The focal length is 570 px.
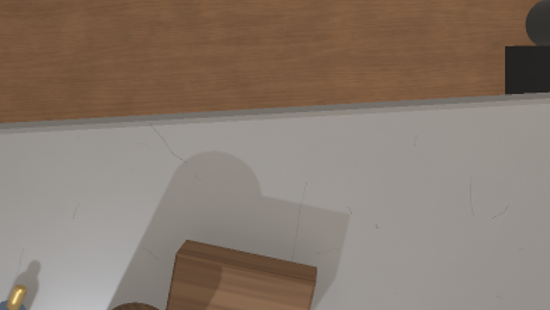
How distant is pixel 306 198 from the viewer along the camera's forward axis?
246 mm

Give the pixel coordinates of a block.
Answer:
[242, 292]

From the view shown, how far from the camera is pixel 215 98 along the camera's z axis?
108.6 cm

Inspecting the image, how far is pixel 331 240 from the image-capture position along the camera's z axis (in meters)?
0.25

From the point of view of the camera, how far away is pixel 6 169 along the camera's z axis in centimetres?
25.8

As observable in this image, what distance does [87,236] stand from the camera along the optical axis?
10.23 inches

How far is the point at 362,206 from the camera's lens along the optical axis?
0.801ft
